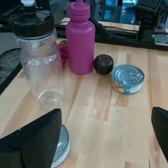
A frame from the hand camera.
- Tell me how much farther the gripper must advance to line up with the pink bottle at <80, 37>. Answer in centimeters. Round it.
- 31 cm
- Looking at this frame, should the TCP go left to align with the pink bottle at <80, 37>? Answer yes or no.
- Yes
